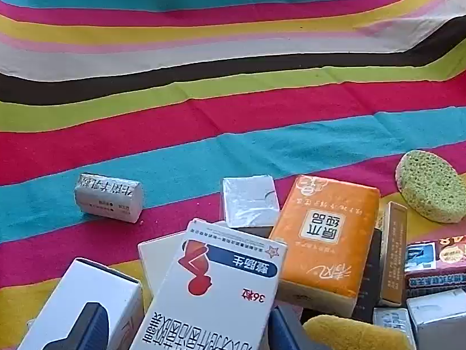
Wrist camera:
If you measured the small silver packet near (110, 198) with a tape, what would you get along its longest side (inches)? Roughly 1.9 inches.
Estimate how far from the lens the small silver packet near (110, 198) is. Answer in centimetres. The depth is 23.0 centimetres.
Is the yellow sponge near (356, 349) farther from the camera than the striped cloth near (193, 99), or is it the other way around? The striped cloth is the farther one.
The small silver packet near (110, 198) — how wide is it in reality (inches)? Something like 1.1 inches.
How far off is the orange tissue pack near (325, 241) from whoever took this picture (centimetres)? Depth: 15.6 centimetres.
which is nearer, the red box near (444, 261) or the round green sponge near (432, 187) The red box.
